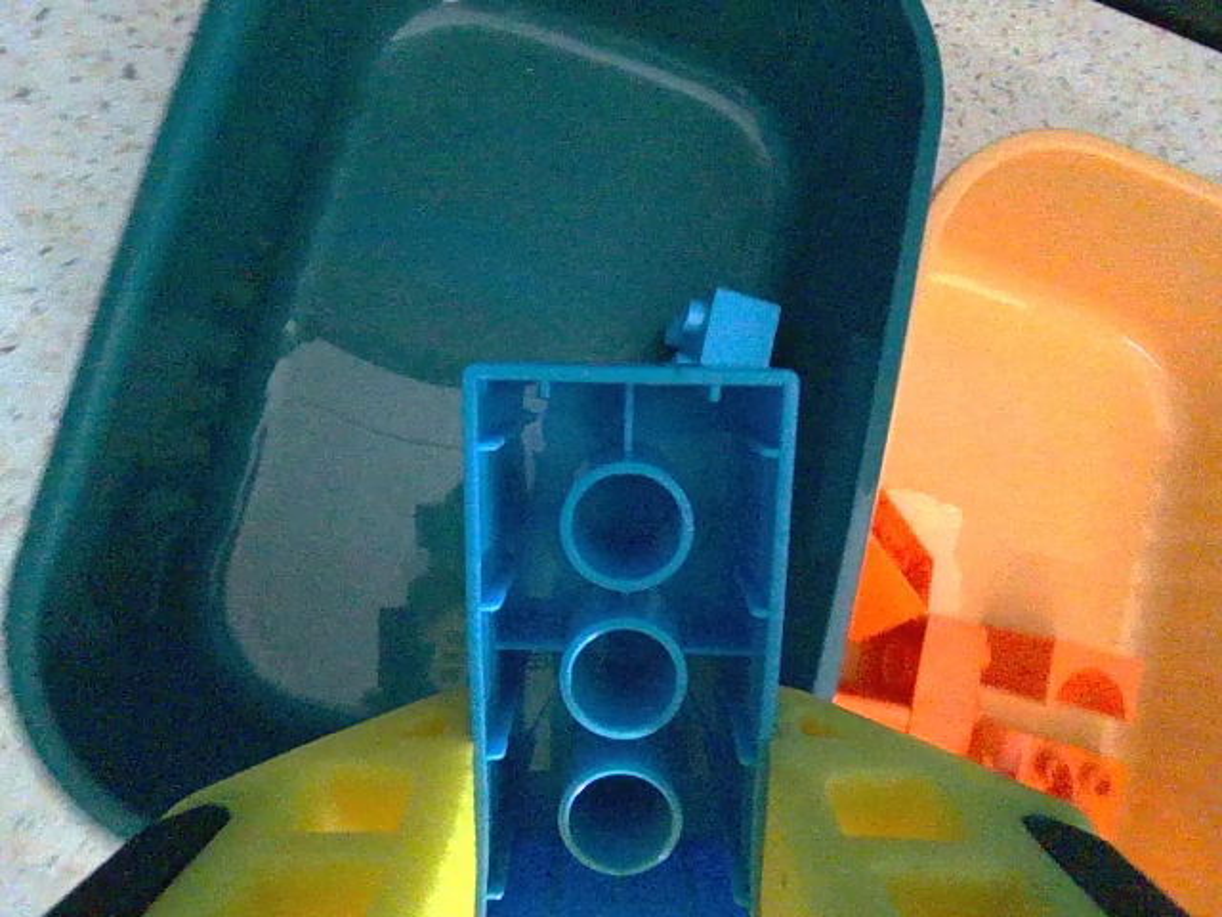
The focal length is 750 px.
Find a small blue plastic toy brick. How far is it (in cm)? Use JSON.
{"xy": [587, 524], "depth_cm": 8.5}
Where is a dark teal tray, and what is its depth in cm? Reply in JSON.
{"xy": [396, 195], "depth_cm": 21.7}
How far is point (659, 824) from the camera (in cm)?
8.5
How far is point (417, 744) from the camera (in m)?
0.075
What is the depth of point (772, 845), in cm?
7.5
